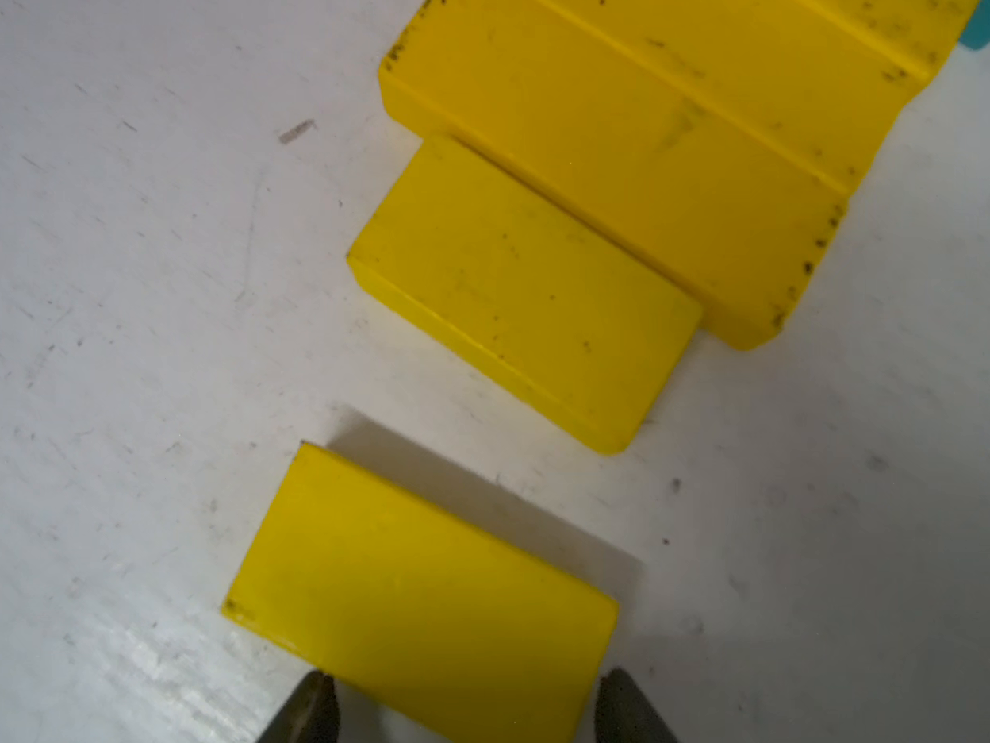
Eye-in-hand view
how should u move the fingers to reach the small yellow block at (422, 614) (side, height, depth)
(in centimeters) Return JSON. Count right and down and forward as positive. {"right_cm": -0.8, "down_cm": -1.7, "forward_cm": 0.3}
